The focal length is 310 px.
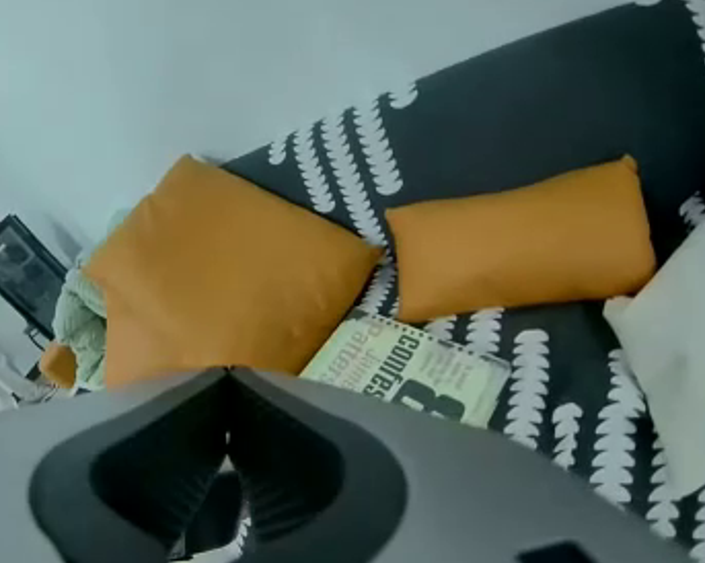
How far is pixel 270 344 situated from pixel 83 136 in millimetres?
967

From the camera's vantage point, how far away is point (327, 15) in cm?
38.6

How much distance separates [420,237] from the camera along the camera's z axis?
0.485 meters

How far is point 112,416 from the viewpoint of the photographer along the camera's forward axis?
62mm

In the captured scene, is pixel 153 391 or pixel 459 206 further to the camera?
pixel 459 206

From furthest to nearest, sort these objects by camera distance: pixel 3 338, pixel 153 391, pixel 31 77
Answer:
1. pixel 3 338
2. pixel 31 77
3. pixel 153 391

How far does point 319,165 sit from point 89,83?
0.716 m

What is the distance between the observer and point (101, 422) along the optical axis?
0.058m

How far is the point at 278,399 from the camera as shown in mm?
94

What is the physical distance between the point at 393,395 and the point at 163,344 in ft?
1.284

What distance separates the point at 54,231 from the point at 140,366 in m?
1.946

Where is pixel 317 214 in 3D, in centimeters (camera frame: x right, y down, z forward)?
(-6.5, -13.0, 60.9)

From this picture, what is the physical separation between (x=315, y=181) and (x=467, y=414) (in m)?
0.436

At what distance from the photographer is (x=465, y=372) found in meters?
0.400

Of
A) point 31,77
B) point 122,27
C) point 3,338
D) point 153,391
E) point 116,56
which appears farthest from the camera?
point 3,338

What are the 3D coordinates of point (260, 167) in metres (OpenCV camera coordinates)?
(-0.184, -0.237, 0.600)

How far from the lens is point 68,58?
1.519 feet

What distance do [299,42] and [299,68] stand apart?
1.91 inches

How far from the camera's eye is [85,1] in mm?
341

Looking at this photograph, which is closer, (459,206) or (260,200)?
(459,206)

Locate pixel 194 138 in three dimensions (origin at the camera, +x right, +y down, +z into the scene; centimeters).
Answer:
(-36.8, -34.5, 63.0)

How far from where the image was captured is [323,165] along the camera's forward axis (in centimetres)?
54.3
